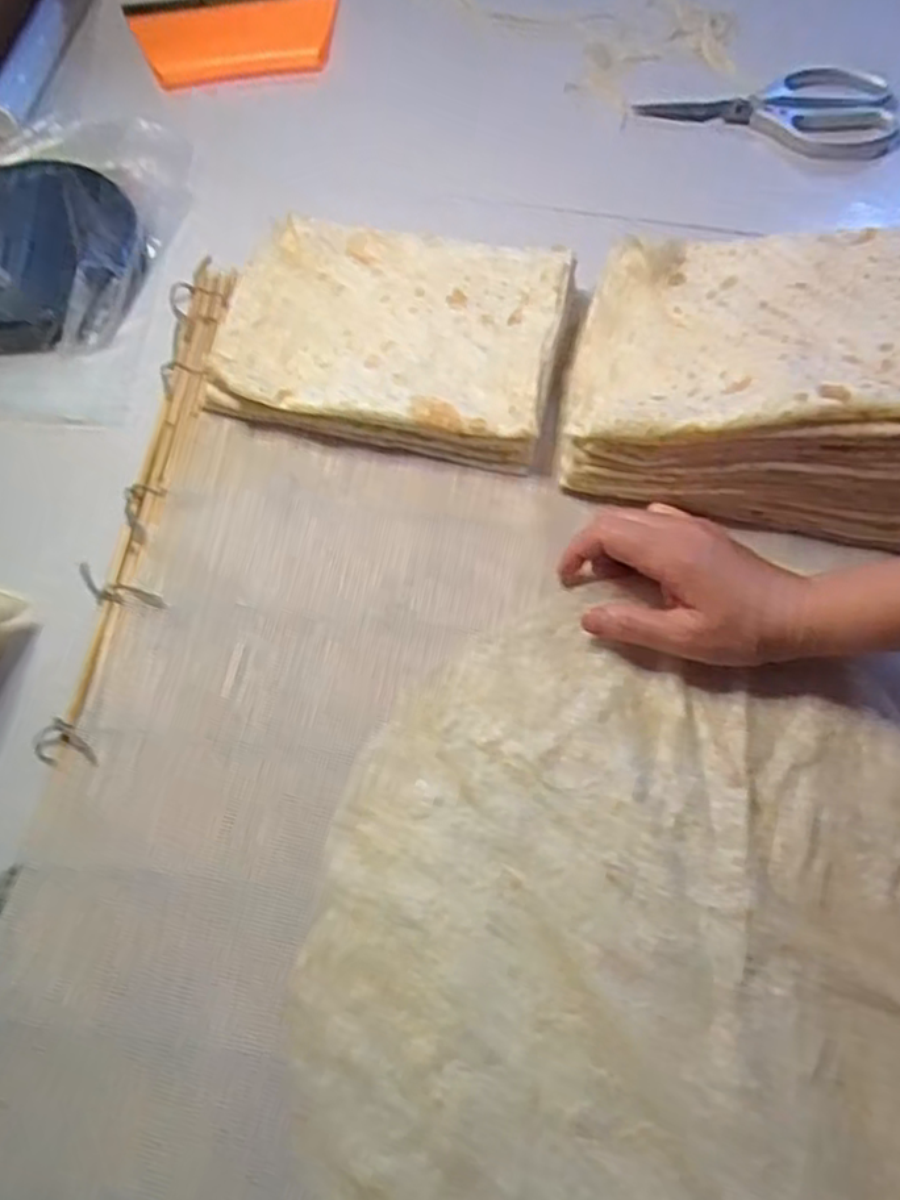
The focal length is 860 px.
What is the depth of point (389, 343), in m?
0.562
